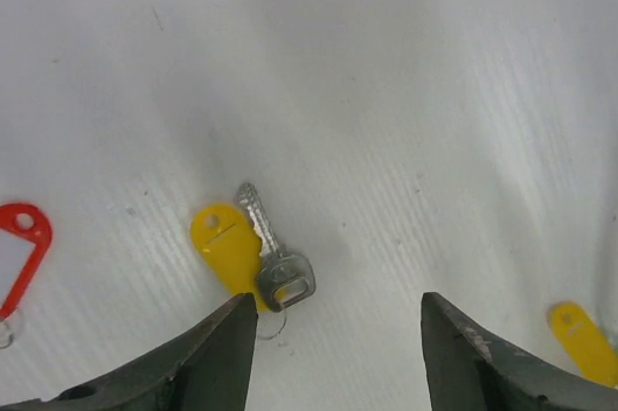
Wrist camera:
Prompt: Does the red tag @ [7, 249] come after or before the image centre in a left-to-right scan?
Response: Before

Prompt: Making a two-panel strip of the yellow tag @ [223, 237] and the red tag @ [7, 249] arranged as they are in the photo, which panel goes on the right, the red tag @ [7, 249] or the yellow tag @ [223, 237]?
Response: The yellow tag

